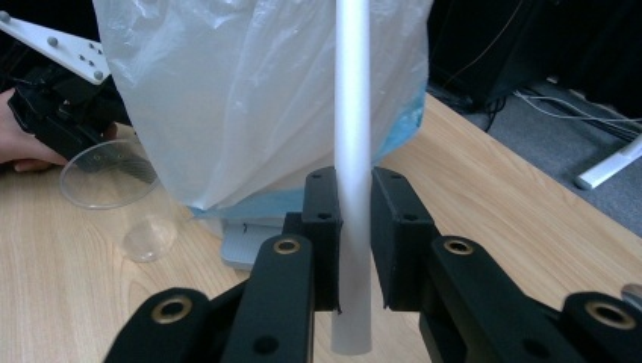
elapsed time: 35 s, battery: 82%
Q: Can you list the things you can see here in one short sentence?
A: A white tube, black gripper fingers, a clear plastic cup, a plastic bag, a wooden table, part of a hand and some cables.
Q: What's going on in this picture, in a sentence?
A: A black gripper holds a white tube upright over a wooden table, with a plastic bag and a clear cup behind it.
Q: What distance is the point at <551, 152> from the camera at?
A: 1442mm.
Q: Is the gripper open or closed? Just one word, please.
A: Closed
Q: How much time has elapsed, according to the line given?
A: 35 seconds
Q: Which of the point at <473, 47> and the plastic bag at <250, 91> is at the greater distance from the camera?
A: The point at <473, 47>.
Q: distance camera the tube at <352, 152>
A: 100mm.
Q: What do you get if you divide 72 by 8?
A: It's 9
